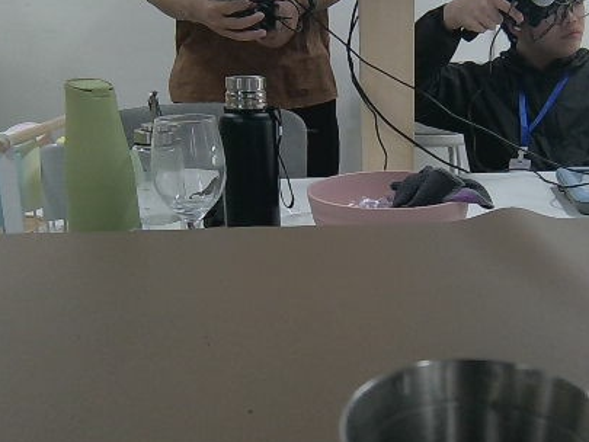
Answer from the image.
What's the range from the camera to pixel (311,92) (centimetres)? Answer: 160.7cm
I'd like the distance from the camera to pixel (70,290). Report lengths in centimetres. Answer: 50.5cm
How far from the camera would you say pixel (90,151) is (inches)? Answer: 26.6in
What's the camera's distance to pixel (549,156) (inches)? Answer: 60.8in
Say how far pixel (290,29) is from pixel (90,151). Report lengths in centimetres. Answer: 90.2cm
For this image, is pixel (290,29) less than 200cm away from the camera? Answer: Yes
